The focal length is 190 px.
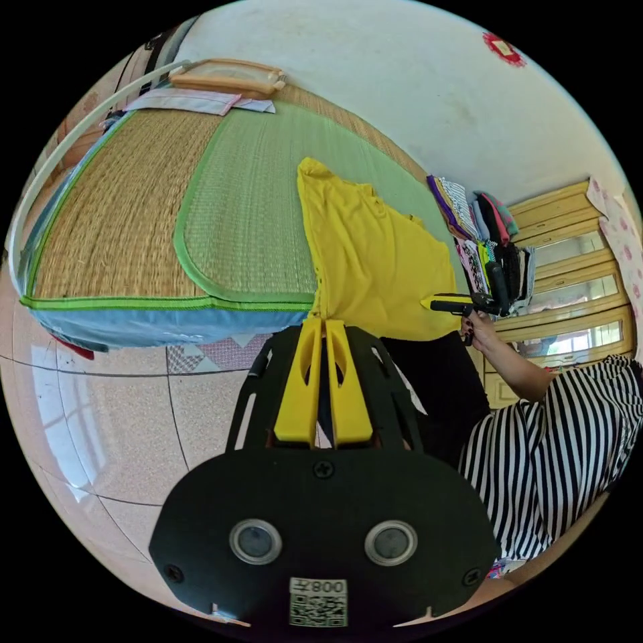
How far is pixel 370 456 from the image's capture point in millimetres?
50

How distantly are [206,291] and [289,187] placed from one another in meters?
0.29

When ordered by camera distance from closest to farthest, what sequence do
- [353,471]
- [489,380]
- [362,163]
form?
[353,471], [362,163], [489,380]

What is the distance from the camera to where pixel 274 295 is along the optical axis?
29.2 centimetres

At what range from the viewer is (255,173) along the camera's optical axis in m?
0.30

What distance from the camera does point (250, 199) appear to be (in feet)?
0.95

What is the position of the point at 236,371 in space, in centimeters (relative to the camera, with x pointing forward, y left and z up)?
(82.0, 41.3, -20.2)

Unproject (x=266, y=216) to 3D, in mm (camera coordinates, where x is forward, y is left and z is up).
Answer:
(303, 106, 204)

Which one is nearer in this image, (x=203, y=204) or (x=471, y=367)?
(x=203, y=204)

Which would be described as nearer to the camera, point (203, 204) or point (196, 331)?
point (203, 204)

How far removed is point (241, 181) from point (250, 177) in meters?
0.03

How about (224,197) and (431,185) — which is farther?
(431,185)

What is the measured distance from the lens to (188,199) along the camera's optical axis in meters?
0.23

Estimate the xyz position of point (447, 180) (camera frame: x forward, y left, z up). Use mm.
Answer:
(900, -857, 1026)

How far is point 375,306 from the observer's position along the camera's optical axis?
41.4 centimetres

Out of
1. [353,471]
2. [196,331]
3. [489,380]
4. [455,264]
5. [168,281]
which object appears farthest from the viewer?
[489,380]

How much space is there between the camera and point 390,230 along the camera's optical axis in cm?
49.6

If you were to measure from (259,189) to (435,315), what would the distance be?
605 millimetres

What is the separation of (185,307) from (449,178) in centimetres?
182.6

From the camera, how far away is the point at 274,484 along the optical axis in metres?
0.04

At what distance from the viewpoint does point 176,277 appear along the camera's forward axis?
0.703 ft

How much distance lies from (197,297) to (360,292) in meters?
0.30

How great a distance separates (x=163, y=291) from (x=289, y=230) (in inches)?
9.43
